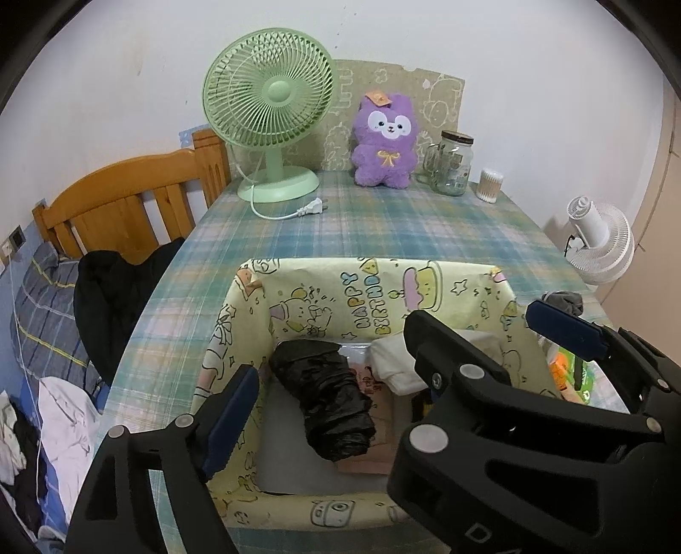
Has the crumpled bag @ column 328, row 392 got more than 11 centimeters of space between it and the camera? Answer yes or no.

yes

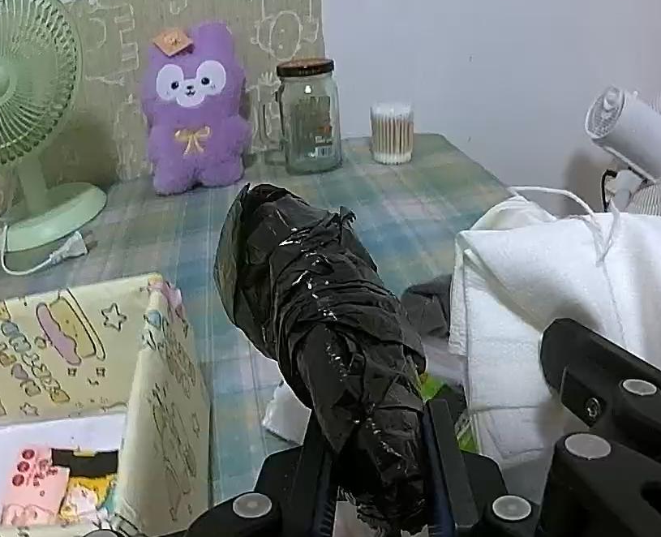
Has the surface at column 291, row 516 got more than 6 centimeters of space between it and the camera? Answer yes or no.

yes

